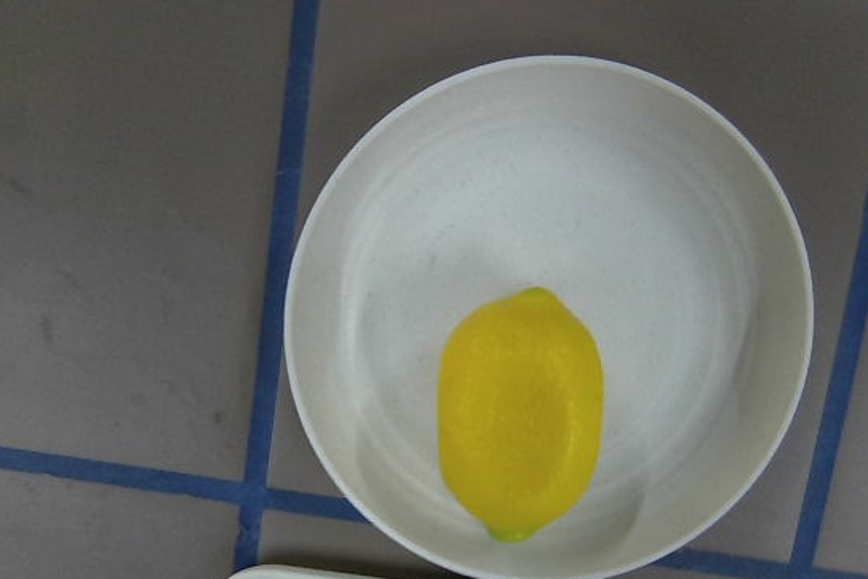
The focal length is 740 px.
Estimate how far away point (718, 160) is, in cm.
27.6
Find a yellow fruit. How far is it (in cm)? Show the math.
Position in the image: (521, 368)
Edges: (520, 293), (520, 539)
Apparent size = 539 − 293 = 246 px
Actual size ≈ 8.9 cm
Distance = focal length × actual size ÷ apparent size = 740 × 8.9 ÷ 246 = 26.8 cm
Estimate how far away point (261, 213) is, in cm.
30.0
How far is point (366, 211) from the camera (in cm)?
28.9
